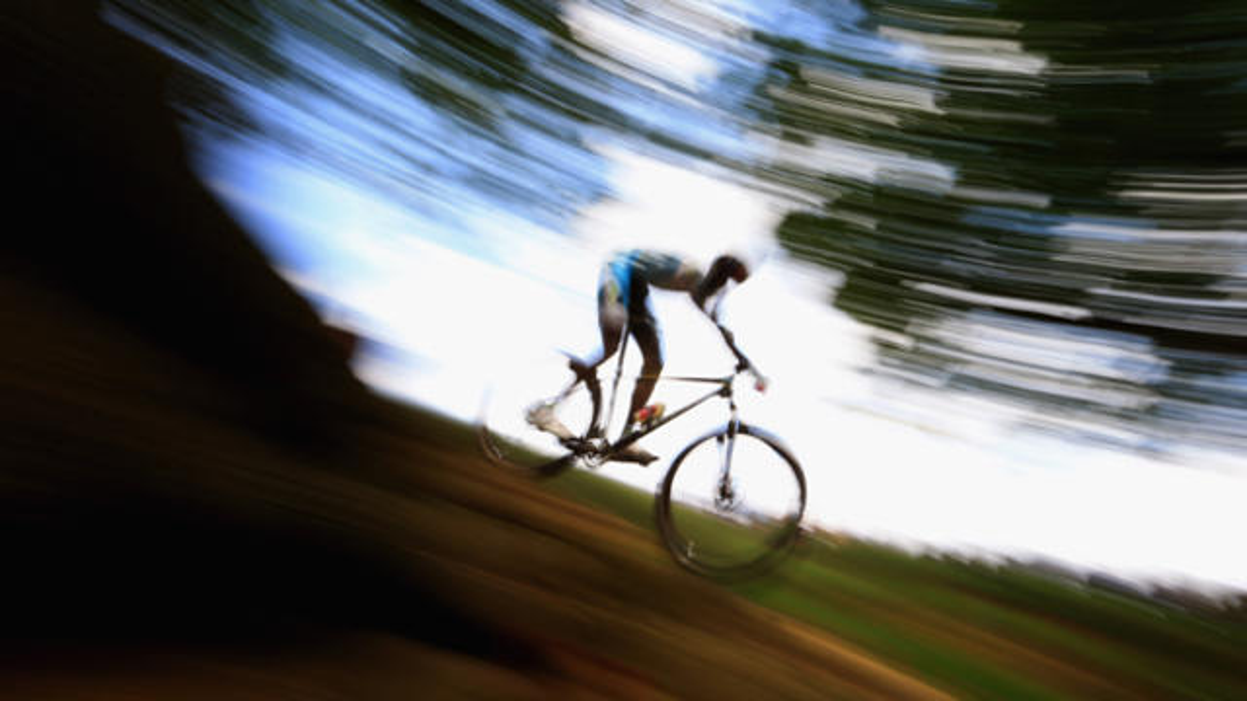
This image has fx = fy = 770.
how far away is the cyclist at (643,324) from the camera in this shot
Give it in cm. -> 347.1cm
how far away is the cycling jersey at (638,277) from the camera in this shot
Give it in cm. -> 334.7cm
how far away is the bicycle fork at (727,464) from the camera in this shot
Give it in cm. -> 363.0cm
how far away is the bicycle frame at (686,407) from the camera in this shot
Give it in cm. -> 391.6cm
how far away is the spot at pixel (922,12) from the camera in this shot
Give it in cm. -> 312.3cm
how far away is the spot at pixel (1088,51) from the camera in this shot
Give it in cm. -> 283.3cm
